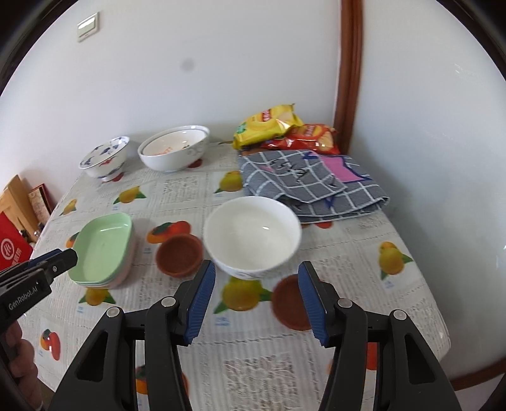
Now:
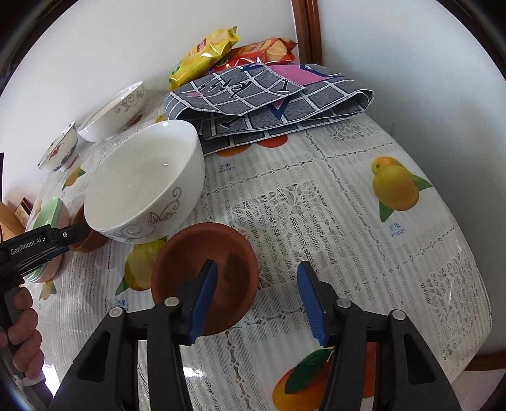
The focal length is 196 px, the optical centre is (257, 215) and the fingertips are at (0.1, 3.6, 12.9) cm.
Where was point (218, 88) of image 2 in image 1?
[285, 169]
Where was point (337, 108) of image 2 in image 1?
[365, 207]
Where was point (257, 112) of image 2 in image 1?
[317, 201]
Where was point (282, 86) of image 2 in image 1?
[331, 181]
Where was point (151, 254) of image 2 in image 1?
[245, 287]
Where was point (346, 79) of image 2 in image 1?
[373, 183]
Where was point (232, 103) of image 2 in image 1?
[299, 189]
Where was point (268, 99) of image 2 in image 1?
[324, 192]
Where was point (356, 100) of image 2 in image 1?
[377, 202]
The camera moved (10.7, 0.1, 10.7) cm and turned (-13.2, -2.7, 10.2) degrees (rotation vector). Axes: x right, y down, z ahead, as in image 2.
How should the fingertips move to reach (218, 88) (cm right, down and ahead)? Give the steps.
In image 1: (285, 169)
Lens distortion: too large to triangulate
Depth by eye ~ 24.1 cm
Right of the camera ~ -5.7 cm
Down from the camera ~ -18.9 cm
From the fingertips = (right, down, depth) - fingertips = (-5.7, -18.9, 24.1) - (0.1, 3.6, 12.9) = (-5.8, -22.5, 11.2) cm
Would closing now pinch that exact spot? no
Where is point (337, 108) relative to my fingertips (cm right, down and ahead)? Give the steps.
In image 1: (365, 207)
Lens distortion: too large to triangulate
Depth by eye ~ 19.3 cm
Right of the camera ~ 9.6 cm
Down from the camera ~ -12.8 cm
From the fingertips = (right, down, depth) - fingertips = (9.6, -12.8, 19.3) - (0.1, 3.6, 12.9) = (9.5, -16.4, 6.4) cm
Would closing now pinch that exact spot? no
